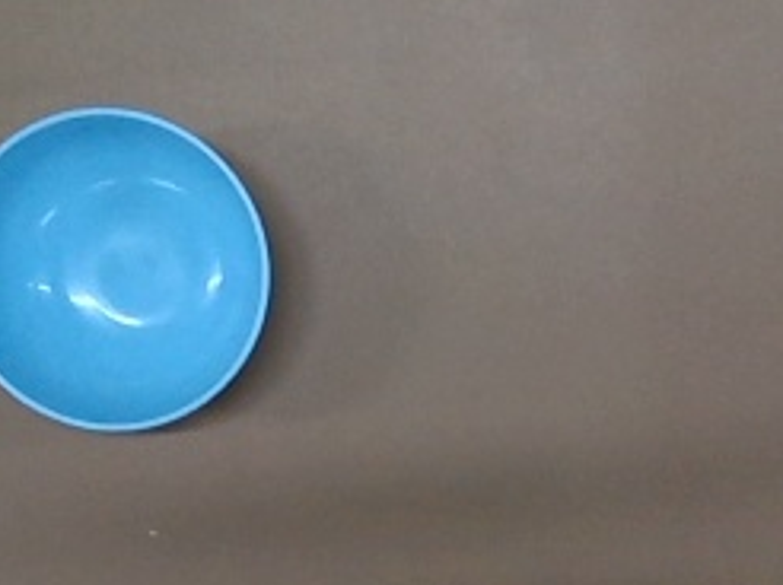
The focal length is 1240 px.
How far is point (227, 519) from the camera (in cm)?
58.1
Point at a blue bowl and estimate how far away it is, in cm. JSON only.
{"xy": [109, 265], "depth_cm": 55.3}
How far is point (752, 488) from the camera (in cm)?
57.9
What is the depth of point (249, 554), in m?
0.58
